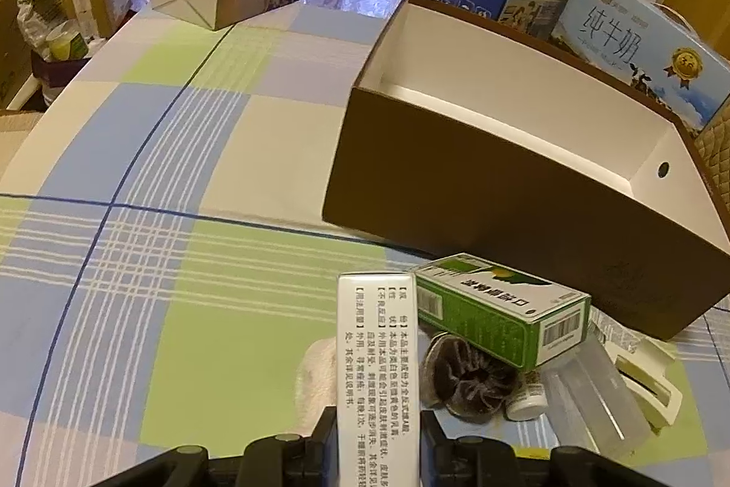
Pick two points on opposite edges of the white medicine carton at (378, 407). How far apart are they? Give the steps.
Real size ≈ 2.4 cm
Opposite edges: (336, 408), (419, 407)
Size in the image = sqrt((419 - 336)^2 + (408 - 407)^2) = 83 px
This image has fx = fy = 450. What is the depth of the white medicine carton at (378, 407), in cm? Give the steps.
Depth = focal length * real size / size in the image = 450 * 2.4 / 83 = 13.0 cm
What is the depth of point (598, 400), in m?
0.263
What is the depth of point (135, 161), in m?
0.323
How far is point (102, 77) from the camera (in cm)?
36.9
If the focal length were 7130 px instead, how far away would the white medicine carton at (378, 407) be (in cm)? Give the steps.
Depth = focal length * real size / size in the image = 7130 * 2.4 / 83 = 206.2 cm
